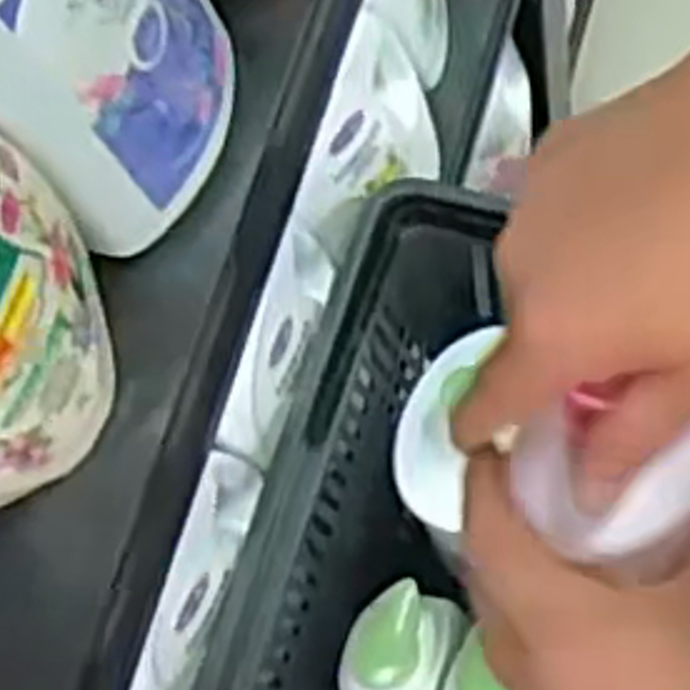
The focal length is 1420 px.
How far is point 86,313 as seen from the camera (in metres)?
0.530

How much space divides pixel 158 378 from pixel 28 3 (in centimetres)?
18.2

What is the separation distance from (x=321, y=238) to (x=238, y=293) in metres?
0.242

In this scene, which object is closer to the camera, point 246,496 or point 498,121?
point 246,496

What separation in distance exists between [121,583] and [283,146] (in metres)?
0.197

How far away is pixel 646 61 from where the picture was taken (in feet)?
5.378

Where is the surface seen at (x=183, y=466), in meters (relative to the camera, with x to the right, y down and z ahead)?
(-0.066, 0.050, 0.608)

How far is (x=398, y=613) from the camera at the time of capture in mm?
801

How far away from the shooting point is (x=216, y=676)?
74.9cm

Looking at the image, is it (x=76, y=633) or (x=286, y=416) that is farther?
(x=286, y=416)

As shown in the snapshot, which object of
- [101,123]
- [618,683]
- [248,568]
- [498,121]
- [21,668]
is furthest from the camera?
[498,121]

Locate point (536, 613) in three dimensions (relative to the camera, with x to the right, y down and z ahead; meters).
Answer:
(0.059, 0.083, 0.436)

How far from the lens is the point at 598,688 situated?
1.374 ft

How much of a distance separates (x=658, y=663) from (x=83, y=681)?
0.954ft

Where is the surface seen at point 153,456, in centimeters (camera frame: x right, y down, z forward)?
(-7.5, 4.4, 58.0)

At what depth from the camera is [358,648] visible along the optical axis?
78.8 cm

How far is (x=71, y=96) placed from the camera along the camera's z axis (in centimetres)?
48.7

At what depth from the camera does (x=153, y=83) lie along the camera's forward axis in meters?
0.520

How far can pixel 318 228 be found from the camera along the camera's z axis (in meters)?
0.848

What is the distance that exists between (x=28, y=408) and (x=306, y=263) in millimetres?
350

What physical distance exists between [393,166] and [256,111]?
25.9cm

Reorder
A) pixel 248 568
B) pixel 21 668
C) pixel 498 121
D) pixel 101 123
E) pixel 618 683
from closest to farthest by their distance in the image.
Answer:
pixel 618 683 < pixel 101 123 < pixel 21 668 < pixel 248 568 < pixel 498 121

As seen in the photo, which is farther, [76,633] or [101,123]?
[76,633]
